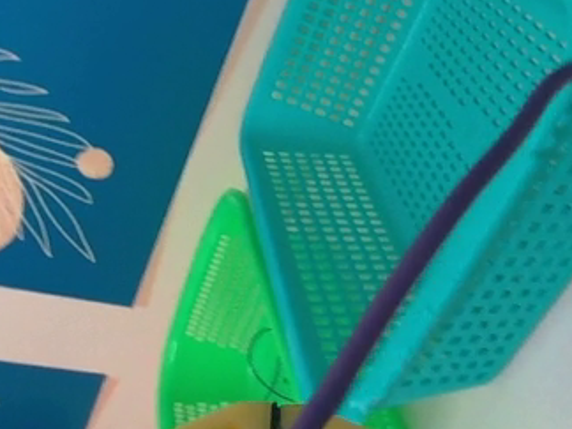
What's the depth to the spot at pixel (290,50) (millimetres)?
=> Depth: 580 millimetres.
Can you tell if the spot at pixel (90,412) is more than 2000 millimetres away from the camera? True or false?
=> false
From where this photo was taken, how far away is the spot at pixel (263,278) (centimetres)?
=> The spot at pixel (263,278) sits about 51.4 centimetres away.
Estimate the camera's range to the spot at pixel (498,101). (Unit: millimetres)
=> 447 millimetres or so.
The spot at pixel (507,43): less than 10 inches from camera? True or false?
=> false
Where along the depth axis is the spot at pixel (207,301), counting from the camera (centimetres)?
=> 71.8 centimetres, roughly.
